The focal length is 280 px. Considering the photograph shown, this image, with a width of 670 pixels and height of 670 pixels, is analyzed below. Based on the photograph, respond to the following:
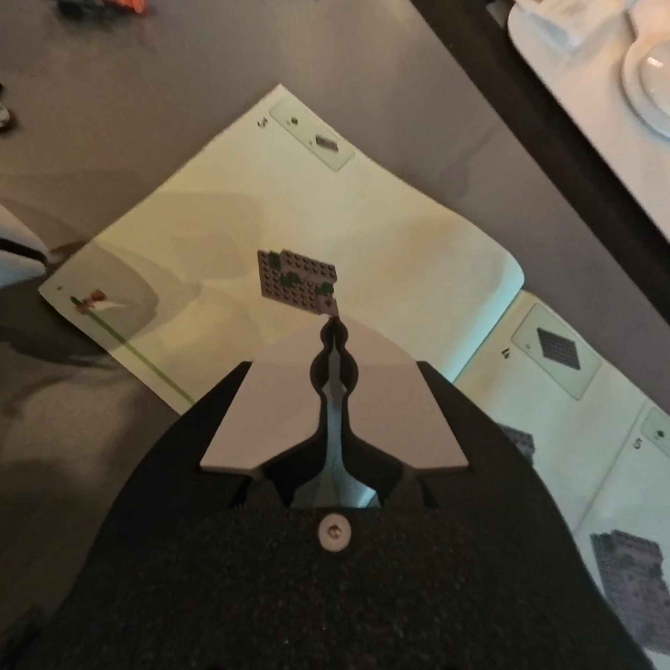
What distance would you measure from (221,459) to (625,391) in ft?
0.74

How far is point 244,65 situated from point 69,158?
0.11m

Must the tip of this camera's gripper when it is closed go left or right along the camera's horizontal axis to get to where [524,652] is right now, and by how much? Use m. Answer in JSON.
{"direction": "right", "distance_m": 0.025}

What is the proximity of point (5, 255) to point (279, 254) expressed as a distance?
0.10 m

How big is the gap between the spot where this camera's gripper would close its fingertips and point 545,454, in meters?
0.14

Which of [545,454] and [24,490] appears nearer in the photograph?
[24,490]

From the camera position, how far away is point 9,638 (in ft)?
0.39

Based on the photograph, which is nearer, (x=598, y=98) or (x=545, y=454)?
(x=545, y=454)

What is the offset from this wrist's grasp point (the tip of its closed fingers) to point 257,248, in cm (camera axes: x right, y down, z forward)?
(-4.2, -3.8, 0.6)

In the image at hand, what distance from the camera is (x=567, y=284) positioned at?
17.7 cm

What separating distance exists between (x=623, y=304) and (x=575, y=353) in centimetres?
5.3

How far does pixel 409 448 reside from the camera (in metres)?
0.07

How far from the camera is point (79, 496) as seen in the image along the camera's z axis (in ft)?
0.43

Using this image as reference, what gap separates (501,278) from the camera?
148 millimetres

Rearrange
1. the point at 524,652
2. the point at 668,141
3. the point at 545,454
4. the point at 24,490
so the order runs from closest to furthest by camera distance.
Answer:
the point at 524,652, the point at 24,490, the point at 545,454, the point at 668,141

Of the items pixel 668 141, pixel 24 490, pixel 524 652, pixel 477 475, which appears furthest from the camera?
pixel 668 141

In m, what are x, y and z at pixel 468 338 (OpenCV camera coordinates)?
(0.069, 0.002, 0.146)

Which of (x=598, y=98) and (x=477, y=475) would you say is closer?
(x=477, y=475)

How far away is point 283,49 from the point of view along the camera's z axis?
17.6cm

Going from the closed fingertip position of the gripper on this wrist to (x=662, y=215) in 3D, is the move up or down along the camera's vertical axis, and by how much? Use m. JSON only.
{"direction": "up", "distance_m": 0.072}

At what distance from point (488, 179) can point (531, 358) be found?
4.56 inches

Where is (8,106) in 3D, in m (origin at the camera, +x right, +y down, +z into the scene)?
(-0.176, -0.123, 0.151)

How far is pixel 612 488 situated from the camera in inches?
6.24

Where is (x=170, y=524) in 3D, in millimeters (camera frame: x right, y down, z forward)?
(-32, 36, 54)

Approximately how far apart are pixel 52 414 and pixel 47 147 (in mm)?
141

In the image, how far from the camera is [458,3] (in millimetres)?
198

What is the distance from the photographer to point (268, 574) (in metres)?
0.04
